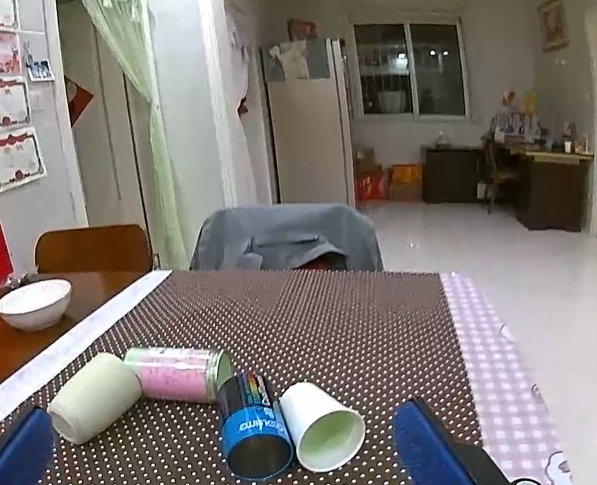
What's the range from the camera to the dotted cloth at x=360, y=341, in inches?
24.9 inches
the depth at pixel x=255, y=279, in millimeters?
897 millimeters
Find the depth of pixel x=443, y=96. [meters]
4.729 meters
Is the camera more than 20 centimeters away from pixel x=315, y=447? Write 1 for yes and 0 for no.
1
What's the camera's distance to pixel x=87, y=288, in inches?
36.2 inches
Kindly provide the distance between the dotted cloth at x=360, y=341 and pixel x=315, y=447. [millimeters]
250 millimeters
